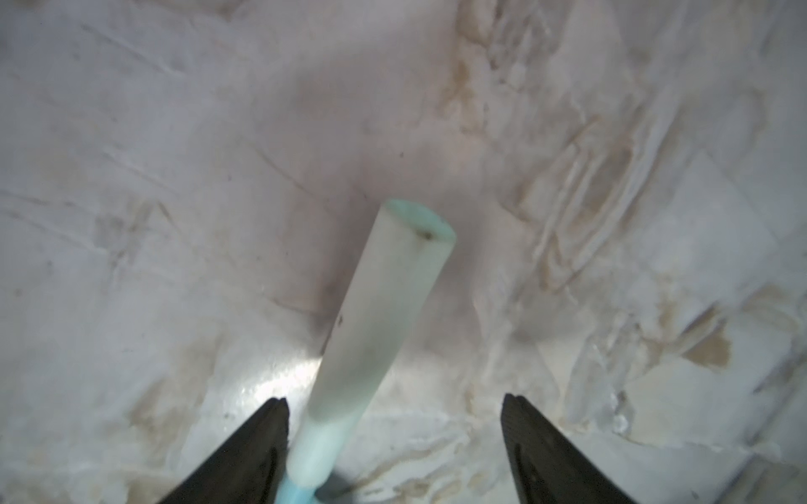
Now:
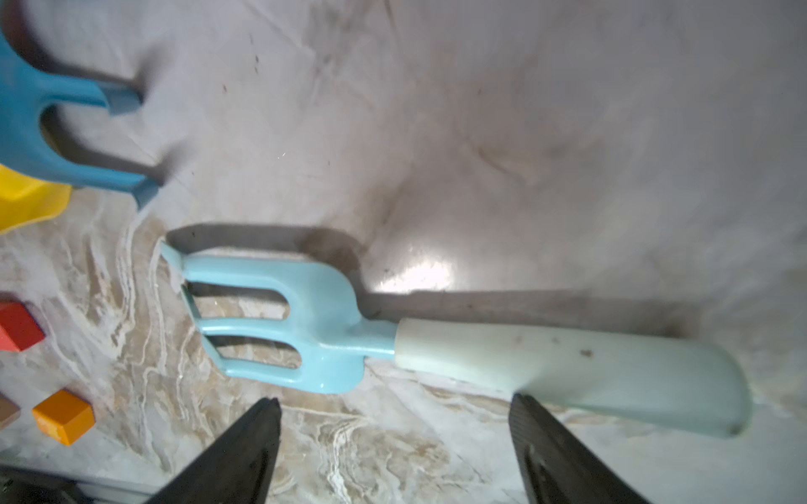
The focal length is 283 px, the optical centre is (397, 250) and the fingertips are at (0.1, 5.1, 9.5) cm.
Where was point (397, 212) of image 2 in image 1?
[220, 362]
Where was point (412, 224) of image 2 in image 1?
[237, 369]
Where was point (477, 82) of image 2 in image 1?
[254, 252]
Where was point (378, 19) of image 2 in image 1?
[158, 221]
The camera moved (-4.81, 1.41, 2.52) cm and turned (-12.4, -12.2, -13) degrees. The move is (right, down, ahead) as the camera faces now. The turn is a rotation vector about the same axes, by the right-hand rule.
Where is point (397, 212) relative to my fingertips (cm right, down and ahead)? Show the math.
In image 1: (220, 362)
Lens distortion: small
With the camera's turn undone = (220, 362) rotated by (12.4, 12.2, 13) degrees = (289, 259)
Parallax in x = 289 - 397 = -108 px
Pixels from centre = 289 - 397 = -108 px
Depth = (focal length · move right - pixels from centre · move ahead) / parallax = (283 · (-4.81) - (-108) · 2.52) / (-108) = (-1361.23 - (-272.16)) / (-108) = -1089.07 / (-108) = 10.1 cm
Right of the camera = (x - centre x) · depth / focal length = (397 - 397) · 10.1 / 283 = 0.0 cm
Down from the camera = (y - centre y) · depth / focal length = (212 - 250) · 10.1 / 283 = -1.4 cm
From the fingertips = (right, down, depth) - fingertips = (0.0, -1.4, 10.1) - (0.1, 5.1, 9.5) = (-0.1, -6.5, 0.6) cm
Would closing now pinch that exact spot? no
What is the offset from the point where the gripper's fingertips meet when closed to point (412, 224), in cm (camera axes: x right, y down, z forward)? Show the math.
In image 1: (237, 369)
Lens distortion: small
With the camera's turn undone = (237, 369) rotated by (12.4, 12.2, 13) degrees = (302, 268)
Parallax in x = 302 - 412 = -110 px
Pixels from centre = 302 - 397 = -95 px
Depth = (focal length · move right - pixels from centre · move ahead) / parallax = (283 · (-4.81) - (-95) · 2.52) / (-110) = (-1361.23 - (-239.4)) / (-110) = -1121.83 / (-110) = 10.2 cm
Right of the camera = (x - centre x) · depth / focal length = (412 - 397) · 10.2 / 283 = 0.5 cm
Down from the camera = (y - centre y) · depth / focal length = (224 - 250) · 10.2 / 283 = -0.9 cm
From the fingertips = (right, down, depth) - fingertips = (0.5, -0.9, 10.2) - (0.1, 5.1, 9.5) = (0.4, -6.0, 0.7) cm
Would closing now pinch that exact spot? no
